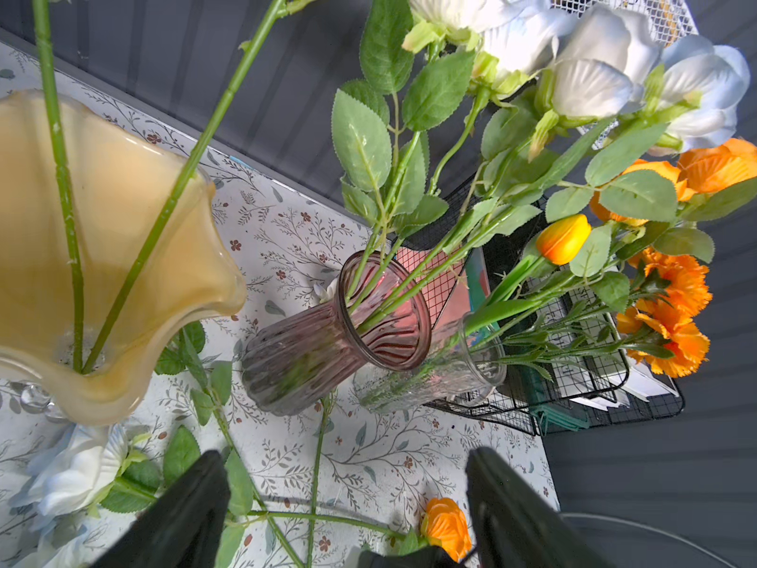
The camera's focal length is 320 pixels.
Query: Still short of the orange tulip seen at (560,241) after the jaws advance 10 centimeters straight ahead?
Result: yes
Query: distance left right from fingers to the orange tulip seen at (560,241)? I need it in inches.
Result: 7.8 right
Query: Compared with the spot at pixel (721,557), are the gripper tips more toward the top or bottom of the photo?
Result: top
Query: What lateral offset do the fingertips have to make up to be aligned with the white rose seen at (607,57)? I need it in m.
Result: 0.159 right
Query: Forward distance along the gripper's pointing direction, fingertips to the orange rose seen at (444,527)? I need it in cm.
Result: 16.4
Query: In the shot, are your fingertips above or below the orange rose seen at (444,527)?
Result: above
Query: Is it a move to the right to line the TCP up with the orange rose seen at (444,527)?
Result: yes
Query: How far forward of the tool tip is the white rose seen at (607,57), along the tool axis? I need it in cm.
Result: 16.6
